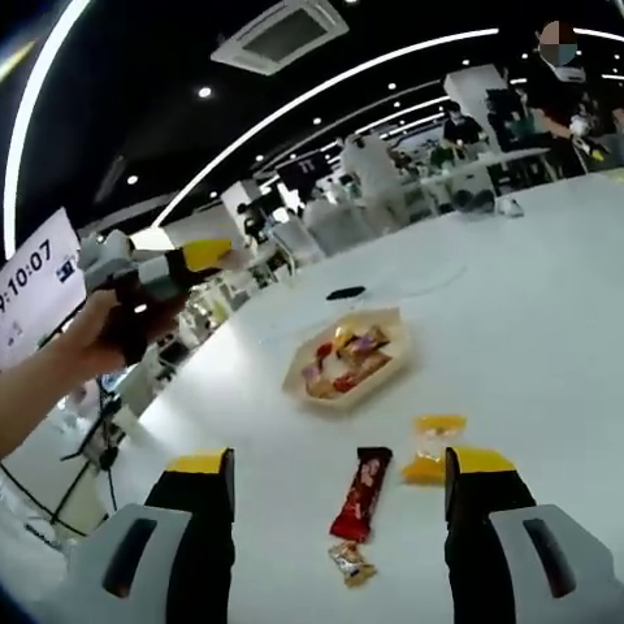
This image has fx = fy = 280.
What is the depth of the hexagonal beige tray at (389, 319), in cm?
42.4
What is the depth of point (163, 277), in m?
0.225
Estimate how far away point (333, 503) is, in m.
0.223
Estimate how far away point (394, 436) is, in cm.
26.4
